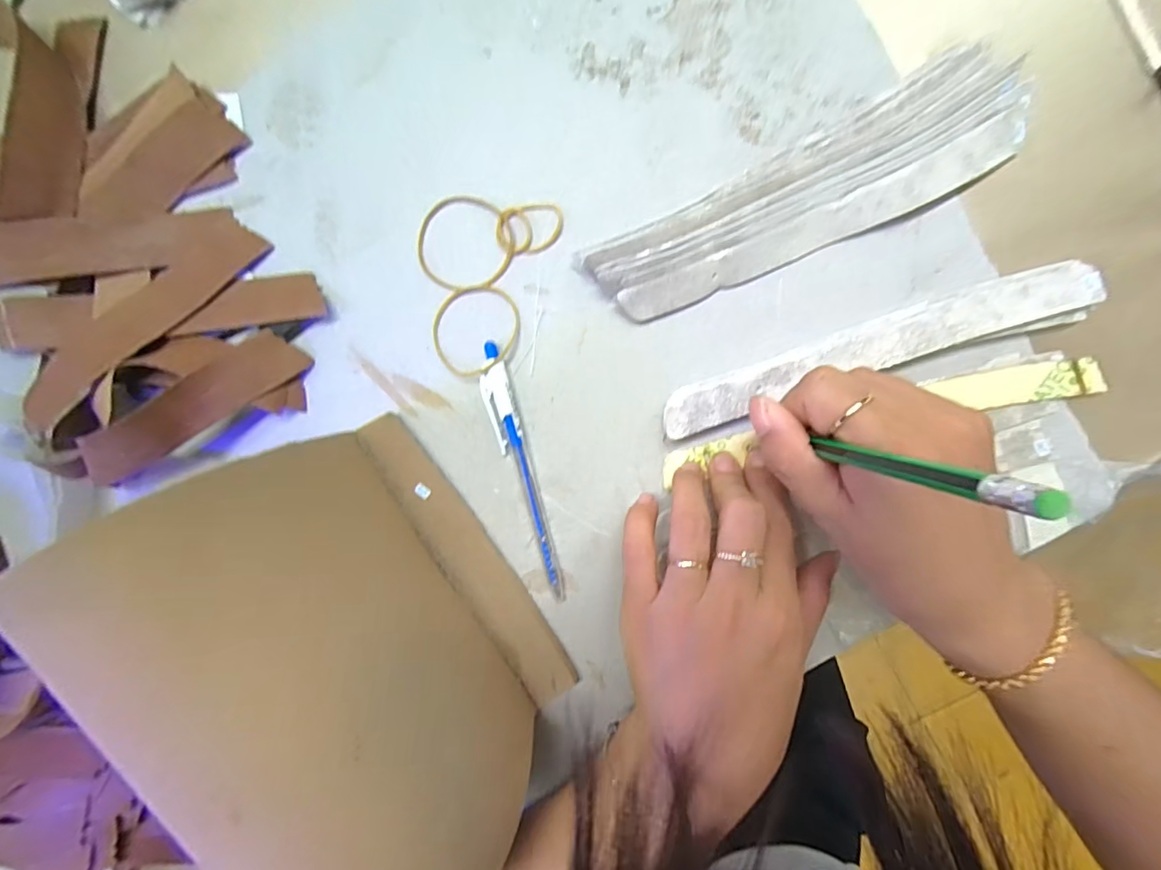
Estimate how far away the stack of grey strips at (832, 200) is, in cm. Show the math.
Edge pixels: (616, 307), (1024, 82)
Real size across the view ~ 21.6 cm
Apparent size = sqrt((1024 - 616)**2 + (307 - 82)**2) = 466 px
Focal length ~ 510 px
Depth = focal length * real size / apparent size = 510 * 21.6 / 466 = 23.6 cm
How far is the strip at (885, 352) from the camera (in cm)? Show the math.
Edge pixels: (662, 413), (1103, 279)
Real size across the view ~ 21.9 cm
Apparent size = sqrt((1103 - 662)**2 + (413 - 279)**2) = 461 px
Depth = focal length * real size / apparent size = 510 * 21.9 / 461 = 24.2 cm
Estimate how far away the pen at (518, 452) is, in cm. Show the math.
Edge pixels: (487, 340), (555, 596)
Real size across the view ~ 13.7 cm
Apparent size = sqrt((555 - 487)**2 + (596 - 340)**2) = 265 px
Depth = focal length * real size / apparent size = 510 * 13.7 / 265 = 26.4 cm
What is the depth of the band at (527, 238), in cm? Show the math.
Edge pixels: (495, 229), (563, 229)
Real size across the view ~ 3.3 cm
Apparent size = 563 - 495 = 68 px
Depth = focal length * real size / apparent size = 510 * 3.3 / 68 = 24.8 cm
